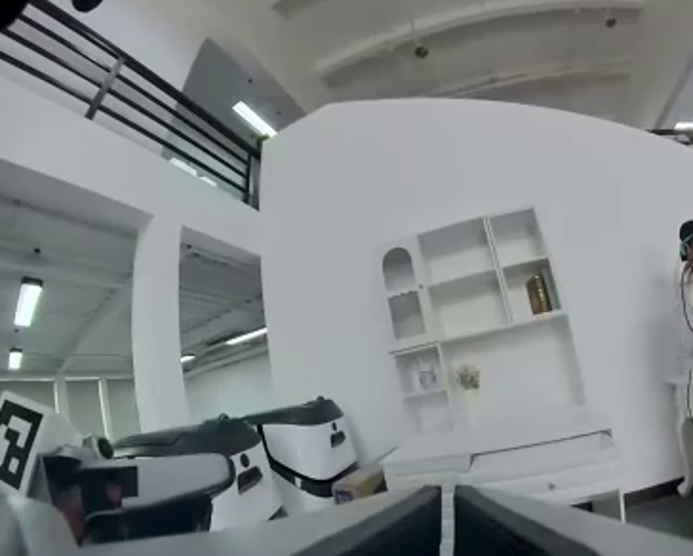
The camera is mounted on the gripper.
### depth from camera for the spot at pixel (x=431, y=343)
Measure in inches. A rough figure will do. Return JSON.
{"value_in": 53}

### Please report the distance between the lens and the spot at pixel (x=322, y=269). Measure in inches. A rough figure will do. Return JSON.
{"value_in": 83}

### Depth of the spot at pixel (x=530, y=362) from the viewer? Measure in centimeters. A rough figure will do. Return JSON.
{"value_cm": 126}

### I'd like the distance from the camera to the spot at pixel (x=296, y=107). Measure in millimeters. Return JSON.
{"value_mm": 4096}

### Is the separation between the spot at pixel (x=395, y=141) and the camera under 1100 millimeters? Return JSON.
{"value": false}

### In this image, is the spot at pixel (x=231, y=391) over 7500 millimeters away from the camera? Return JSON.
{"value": false}

